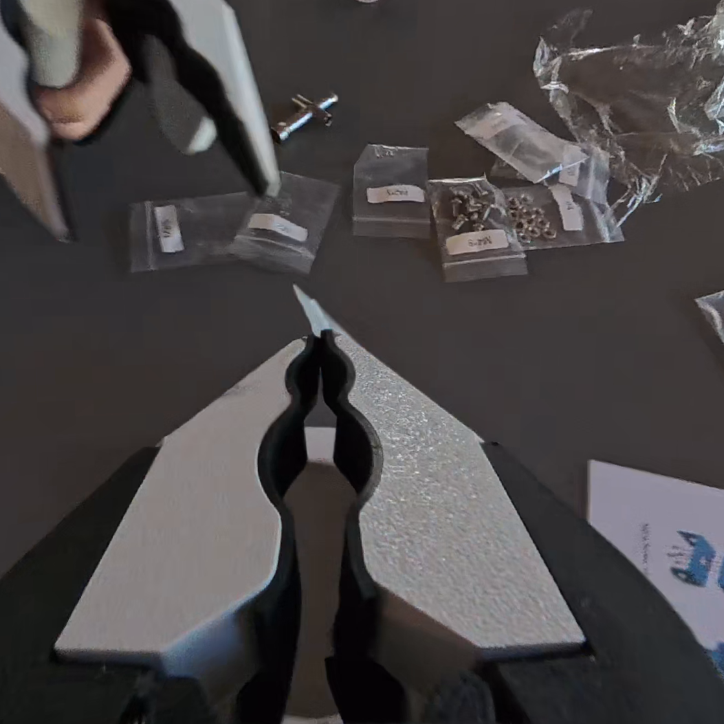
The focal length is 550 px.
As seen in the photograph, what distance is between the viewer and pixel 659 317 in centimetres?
28.1

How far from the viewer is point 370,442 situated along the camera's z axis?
0.096m

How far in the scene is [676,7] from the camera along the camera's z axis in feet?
1.262

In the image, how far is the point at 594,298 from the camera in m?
0.284

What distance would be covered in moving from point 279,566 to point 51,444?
19.9 cm

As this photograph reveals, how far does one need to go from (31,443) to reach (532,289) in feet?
0.797

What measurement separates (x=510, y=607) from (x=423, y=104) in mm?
319

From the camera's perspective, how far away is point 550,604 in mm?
70

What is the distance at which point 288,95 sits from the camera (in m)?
0.327

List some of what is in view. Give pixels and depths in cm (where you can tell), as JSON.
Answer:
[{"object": "small clear plastic bag", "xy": [282, 232]}, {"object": "metal cross wrench", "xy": [304, 117], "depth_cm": 31.2}]

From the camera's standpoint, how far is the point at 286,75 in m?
0.334

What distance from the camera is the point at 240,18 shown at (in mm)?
352

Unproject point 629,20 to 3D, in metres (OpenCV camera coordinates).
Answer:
(0.168, -0.215, 0.375)

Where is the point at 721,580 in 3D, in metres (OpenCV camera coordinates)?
(0.143, 0.089, 0.228)
